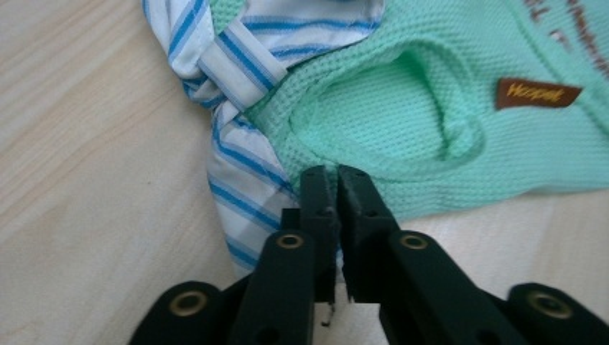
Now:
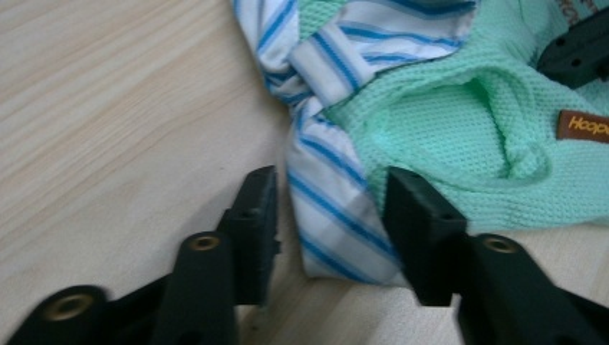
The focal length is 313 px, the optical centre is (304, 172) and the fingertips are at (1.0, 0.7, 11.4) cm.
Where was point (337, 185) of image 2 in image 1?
[262, 191]
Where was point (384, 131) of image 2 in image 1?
[313, 125]
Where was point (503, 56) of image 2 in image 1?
[424, 28]
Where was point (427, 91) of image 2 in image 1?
[354, 76]
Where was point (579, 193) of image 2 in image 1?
[512, 167]
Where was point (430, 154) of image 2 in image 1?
[361, 144]
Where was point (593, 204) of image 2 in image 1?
[526, 177]
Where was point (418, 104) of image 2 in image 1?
[350, 90]
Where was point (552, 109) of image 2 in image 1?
[491, 78]
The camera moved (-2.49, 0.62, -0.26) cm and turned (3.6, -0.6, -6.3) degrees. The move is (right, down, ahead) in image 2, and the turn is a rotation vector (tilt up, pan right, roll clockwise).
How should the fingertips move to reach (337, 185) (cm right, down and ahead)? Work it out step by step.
Same point in image 1: (262, 191)
Lens distortion: small
Corrected for the turn = (262, 191) rotated by (-3.6, 0.6, 6.3) degrees = (262, 206)
Disparity in x = 262 − 337 = -75 px
Pixels from centre = 262 − 304 = -42 px
Depth = (focal length × move right − pixels from centre × move ahead) ÷ disparity = (313 × (-2.49) − (-42) × (-0.26)) ÷ (-75) = (-779.37 − 10.92) ÷ (-75) = -790.29 ÷ (-75) = 10.5 cm
Right of the camera = (x − centre x) × depth ÷ focal length = (337 − 304) × 10.5 ÷ 313 = 1.1 cm
Down from the camera = (y − centre y) × depth ÷ focal length = (185 − 172) × 10.5 ÷ 313 = 0.4 cm
Offset = (right, down, depth) − fingertips = (1.1, 0.4, 10.5) − (1.0, 0.7, 11.4) = (0.1, -0.3, -0.9) cm
Would closing now pinch that exact spot? yes
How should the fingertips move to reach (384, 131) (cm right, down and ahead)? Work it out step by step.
Same point in image 1: (313, 125)
Lens distortion: small
Corrected for the turn = (313, 125) rotated by (-3.6, 0.6, 6.3) degrees = (320, 146)
Disparity in x = 320 − 384 = -64 px
Pixels from centre = 320 − 304 = 16 px
Depth = (focal length × move right − pixels from centre × move ahead) ÷ disparity = (313 × (-2.49) − 16 × (-0.26)) ÷ (-64) = (-779.37 − (-4.16)) ÷ (-64) = -775.21 ÷ (-64) = 12.1 cm
Right of the camera = (x − centre x) × depth ÷ focal length = (384 − 304) × 12.1 ÷ 313 = 3.1 cm
Down from the camera = (y − centre y) × depth ÷ focal length = (131 − 172) × 12.1 ÷ 313 = -1.6 cm
Offset = (right, down, depth) − fingertips = (3.1, -1.6, 12.1) − (1.0, 0.7, 11.4) = (2.1, -2.3, 0.7) cm
Would closing now pinch that exact spot? no
